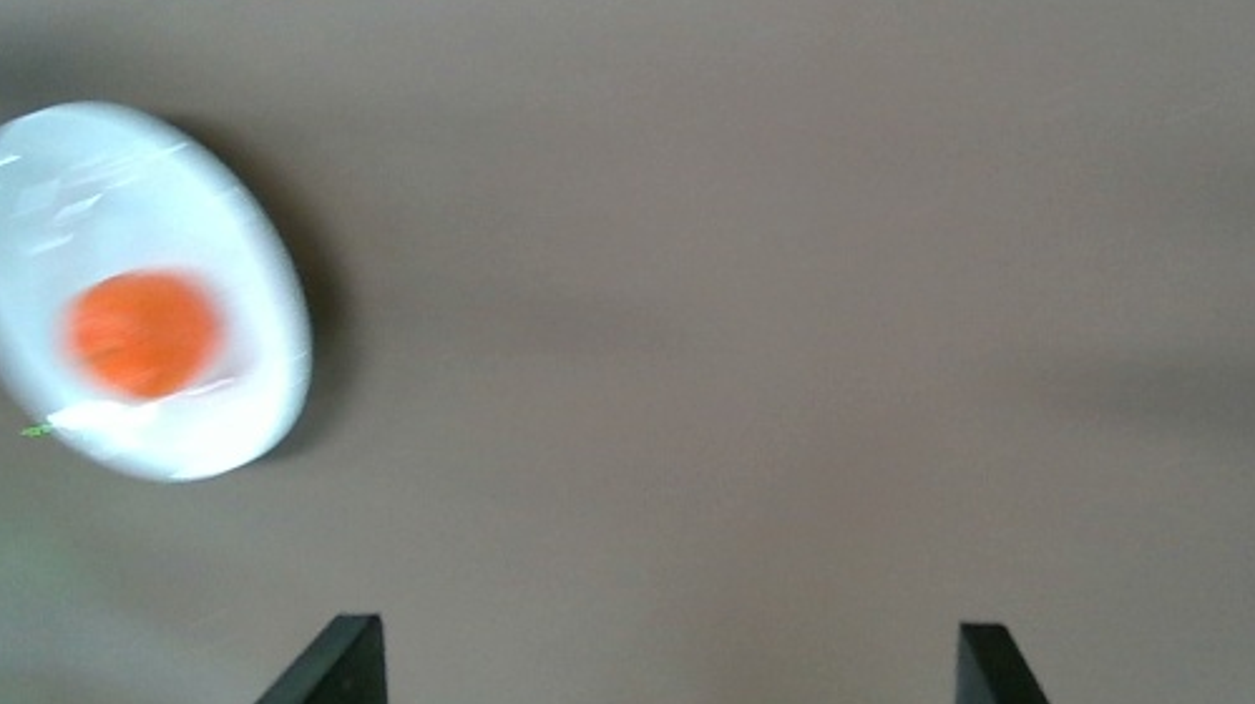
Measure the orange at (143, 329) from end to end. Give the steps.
Physical size ≈ 7.1 cm
Edges: (143, 272), (143, 398)
Size in pixels = 398 - 272 = 126 px
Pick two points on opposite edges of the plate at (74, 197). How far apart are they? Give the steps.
Physical size ≈ 23.2 cm
Edges: (38, 111), (219, 473)
Size in pixels = √((219 - 38)² + (473 - 111)²) = 405 px
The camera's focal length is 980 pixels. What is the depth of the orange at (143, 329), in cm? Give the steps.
Distance from the camera = focal length × physical size / size in pixels = 980 × 7.1 / 126 = 55.2 cm
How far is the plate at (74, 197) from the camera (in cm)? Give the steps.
Distance from the camera = focal length × physical size / size in pixels = 980 × 23.2 / 405 = 56.1 cm
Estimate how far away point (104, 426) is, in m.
0.614
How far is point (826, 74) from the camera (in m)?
0.441
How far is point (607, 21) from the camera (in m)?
0.459
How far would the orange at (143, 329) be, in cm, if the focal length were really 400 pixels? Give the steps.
Distance from the camera = focal length × physical size / size in pixels = 400 × 7.1 / 126 = 22.5 cm
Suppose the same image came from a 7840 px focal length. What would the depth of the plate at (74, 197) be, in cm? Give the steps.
Distance from the camera = focal length × physical size / size in pixels = 7840 × 23.2 / 405 = 449.1 cm
